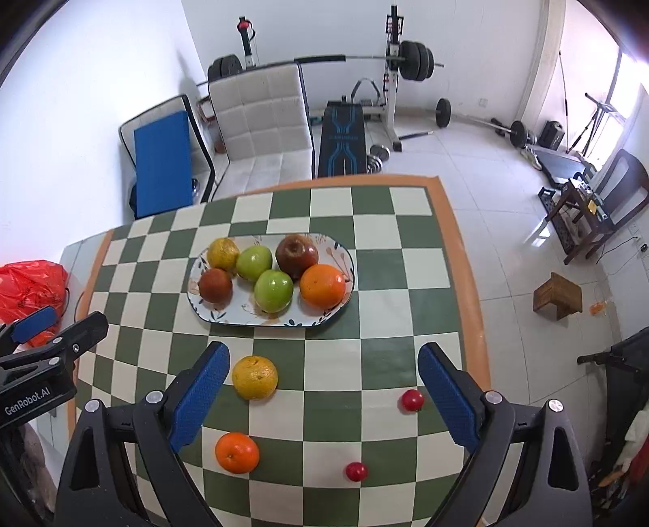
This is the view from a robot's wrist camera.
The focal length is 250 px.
Do you know how wide the green apple at pixel <273, 288> is?
A. 55 mm
B. 27 mm
=> A
The red apple at pixel <296, 253> — how wide is it in reality?
A. 35 mm
B. 60 mm
=> B
The plate at pixel <242, 310> and the green apple at pixel <273, 288>: distance?
A. 82 mm
B. 58 mm
C. 116 mm
D. 165 mm
=> A
